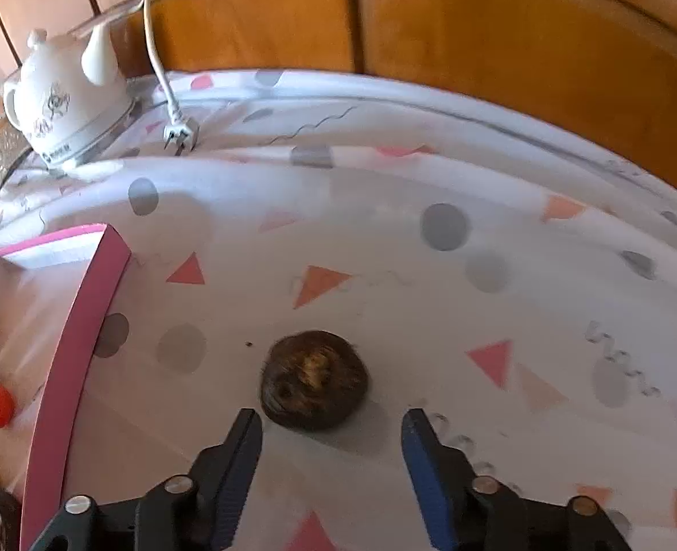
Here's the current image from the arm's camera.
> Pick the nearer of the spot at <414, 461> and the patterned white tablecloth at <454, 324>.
The spot at <414, 461> is closer.
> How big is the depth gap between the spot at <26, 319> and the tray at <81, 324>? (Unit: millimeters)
Approximately 31 mm.
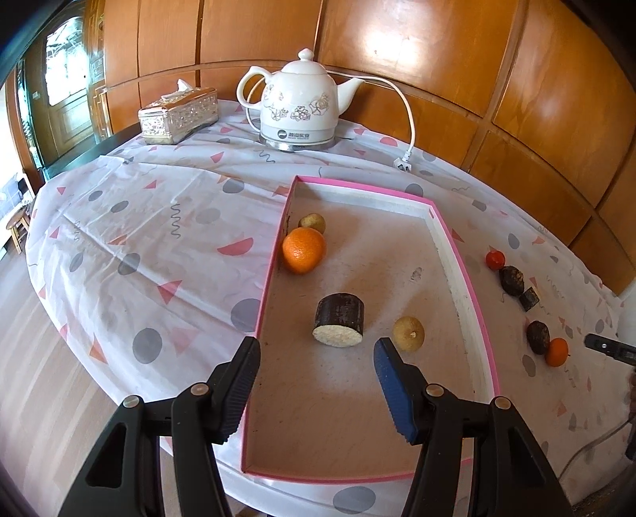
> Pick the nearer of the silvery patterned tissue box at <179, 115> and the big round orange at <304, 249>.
The big round orange is closer.
